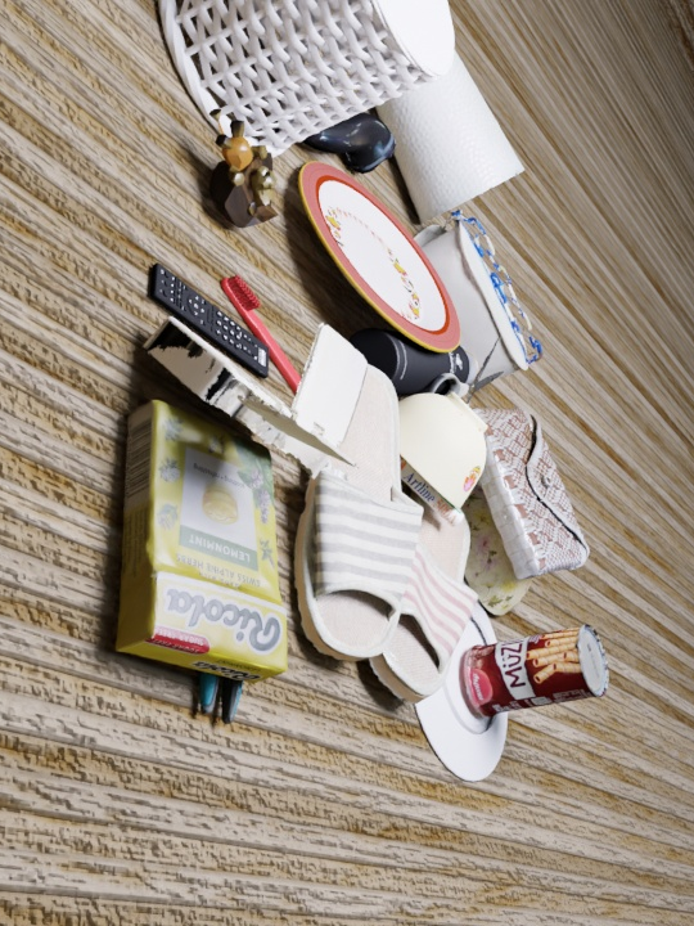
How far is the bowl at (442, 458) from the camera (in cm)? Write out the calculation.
Edge pixels: (452, 393), (453, 508)
Physical size parallel to the image plane ≈ 10.9 cm
Size in pixels = √((453 − 452)² + (508 − 393)²) = 115 px
Focal length ≈ 1180 px
Depth = focal length × physical size / size in pixels = 1180 × 10.9 / 115 = 111.8 cm
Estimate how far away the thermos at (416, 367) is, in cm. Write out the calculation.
Edge pixels: (350, 341), (470, 369)
Physical size parallel to the image plane ≈ 12.5 cm
Size in pixels = √((470 − 350)² + (369 − 341)²) = 123 px
Depth = focal length × physical size / size in pixels = 1180 × 12.5 / 123 = 119.9 cm
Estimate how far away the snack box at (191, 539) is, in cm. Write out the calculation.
Edge pixels: (212, 423), (200, 671)
Physical size parallel to the image plane ≈ 17.0 cm
Size in pixels = √((212 − 200)² + (671 − 423)²) = 248 px
Depth = focal length × physical size / size in pixels = 1180 × 17.0 / 248 = 80.9 cm
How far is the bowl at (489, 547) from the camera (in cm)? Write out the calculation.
Edge pixels: (463, 508), (516, 605)
Physical size parallel to the image plane ≈ 11.9 cm
Size in pixels = √((516 − 463)² + (605 − 508)²) = 111 px
Depth = focal length × physical size / size in pixels = 1180 × 11.9 / 111 = 126.5 cm
